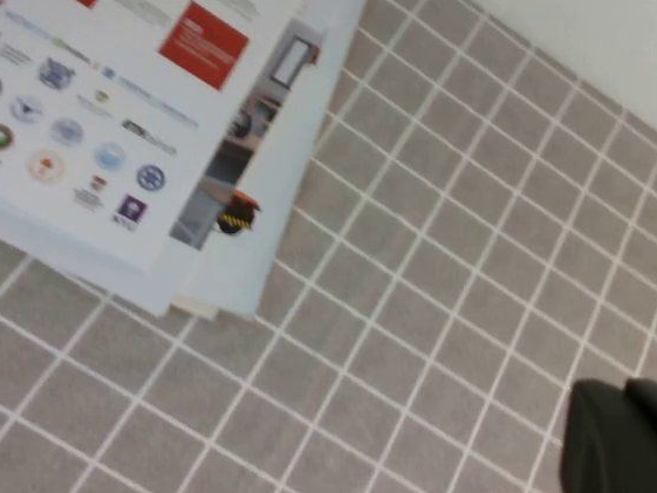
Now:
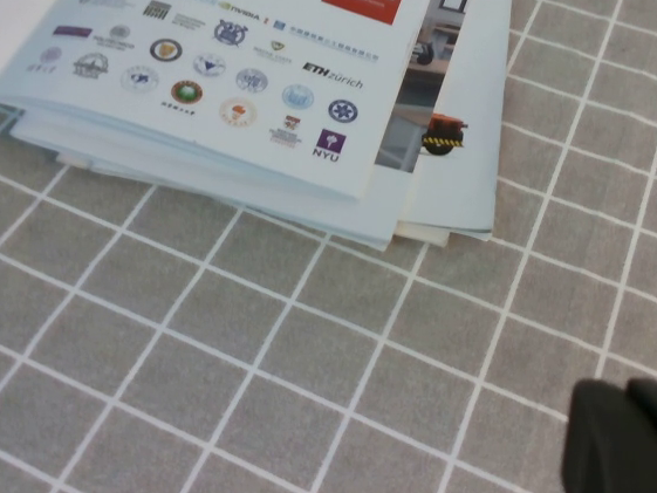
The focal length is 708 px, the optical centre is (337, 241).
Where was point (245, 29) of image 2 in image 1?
[72, 73]
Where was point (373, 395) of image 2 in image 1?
[118, 448]
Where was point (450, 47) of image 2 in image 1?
[266, 124]
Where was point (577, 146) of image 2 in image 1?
[348, 241]
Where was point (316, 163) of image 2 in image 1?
[113, 230]
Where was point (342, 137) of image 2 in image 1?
[144, 206]
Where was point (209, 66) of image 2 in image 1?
[26, 110]
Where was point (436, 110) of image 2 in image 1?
[237, 187]
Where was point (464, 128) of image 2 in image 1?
[256, 210]
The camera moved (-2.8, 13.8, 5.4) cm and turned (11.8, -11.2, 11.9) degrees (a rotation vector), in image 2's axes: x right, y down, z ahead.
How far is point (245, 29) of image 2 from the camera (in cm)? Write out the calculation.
In image 1: (72, 73)
Lens distortion: small
With the camera's turn undone = (72, 73) rotated by (-11.8, 11.2, -11.9) degrees = (212, 266)
Parallax in y = 266 − 29 = 237 px
Pixels from centre = 266 − 241 = 25 px
Depth = (focal length × move down − pixels from centre × move ahead) ÷ parallax = (708 × 13.8 − 25 × 5.4) ÷ 237 = (9770.4 − 135) ÷ 237 = 9635.4 ÷ 237 = 40.7 cm
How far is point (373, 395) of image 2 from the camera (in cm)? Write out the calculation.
In image 1: (118, 448)
Lens distortion: small
With the camera's turn undone = (118, 448) rotated by (-11.8, 11.2, -11.9) degrees = (314, 637)
Parallax in y = 637 − 395 = 242 px
Pixels from centre = 637 − 241 = 396 px
Depth = (focal length × move down − pixels from centre × move ahead) ÷ parallax = (708 × 13.8 − 396 × 5.4) ÷ 242 = (9770.4 − 2138.4) ÷ 242 = 7632 ÷ 242 = 31.5 cm
